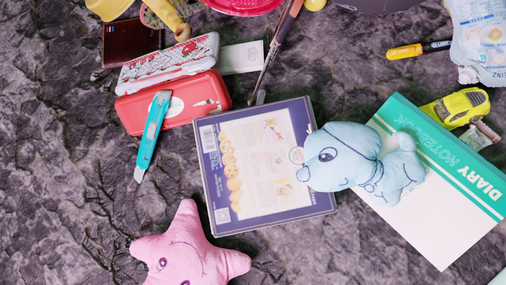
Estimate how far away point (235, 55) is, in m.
0.608
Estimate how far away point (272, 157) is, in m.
0.522
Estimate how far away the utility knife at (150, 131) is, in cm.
59.9
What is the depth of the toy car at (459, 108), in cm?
50.6
